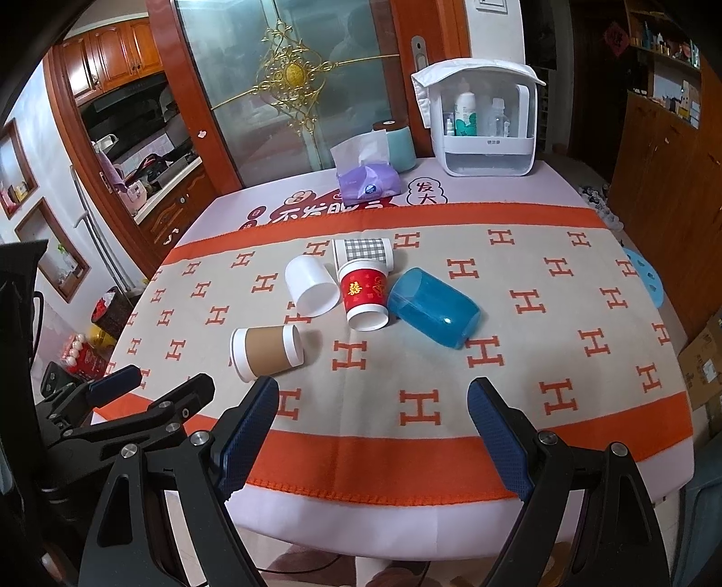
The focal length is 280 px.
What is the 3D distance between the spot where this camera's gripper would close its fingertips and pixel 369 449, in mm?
208

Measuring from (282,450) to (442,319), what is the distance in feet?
0.86

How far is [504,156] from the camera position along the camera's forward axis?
0.58 meters

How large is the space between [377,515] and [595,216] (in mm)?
734

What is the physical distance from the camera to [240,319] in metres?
0.46

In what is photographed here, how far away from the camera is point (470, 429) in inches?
11.31

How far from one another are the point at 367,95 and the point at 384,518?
3.214 feet

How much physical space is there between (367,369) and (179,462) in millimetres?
306

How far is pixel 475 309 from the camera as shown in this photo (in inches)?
12.84

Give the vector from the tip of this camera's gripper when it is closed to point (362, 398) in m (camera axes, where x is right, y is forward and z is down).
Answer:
(-0.014, 0.207, 0.074)

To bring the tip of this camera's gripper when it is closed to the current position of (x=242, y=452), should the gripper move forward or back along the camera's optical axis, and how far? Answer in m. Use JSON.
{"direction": "back", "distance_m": 0.052}

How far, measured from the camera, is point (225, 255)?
0.60 meters

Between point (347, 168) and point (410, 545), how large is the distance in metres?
0.70

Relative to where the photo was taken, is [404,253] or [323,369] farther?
[404,253]

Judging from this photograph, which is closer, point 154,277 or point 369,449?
point 369,449

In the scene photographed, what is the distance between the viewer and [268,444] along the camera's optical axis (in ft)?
1.03

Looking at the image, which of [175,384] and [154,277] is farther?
[154,277]

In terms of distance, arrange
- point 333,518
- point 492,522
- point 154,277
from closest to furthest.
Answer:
1. point 492,522
2. point 333,518
3. point 154,277

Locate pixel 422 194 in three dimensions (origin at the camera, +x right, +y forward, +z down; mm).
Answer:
(116, 612, -274)

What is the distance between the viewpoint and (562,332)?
1.099 feet

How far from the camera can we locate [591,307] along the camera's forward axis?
34.7cm

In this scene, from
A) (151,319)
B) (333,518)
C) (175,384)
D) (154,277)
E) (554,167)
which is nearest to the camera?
(333,518)

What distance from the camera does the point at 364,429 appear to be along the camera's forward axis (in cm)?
31.1

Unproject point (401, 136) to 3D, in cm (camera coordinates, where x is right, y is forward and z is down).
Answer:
(7.3, 61.5, -45.0)

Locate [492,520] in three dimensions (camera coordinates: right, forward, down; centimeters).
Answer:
(12.9, 21.5, 22.7)

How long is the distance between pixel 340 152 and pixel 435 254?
31.7cm

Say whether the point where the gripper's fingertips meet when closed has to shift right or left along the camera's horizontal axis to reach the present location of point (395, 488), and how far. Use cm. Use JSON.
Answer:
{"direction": "right", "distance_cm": 2.4}
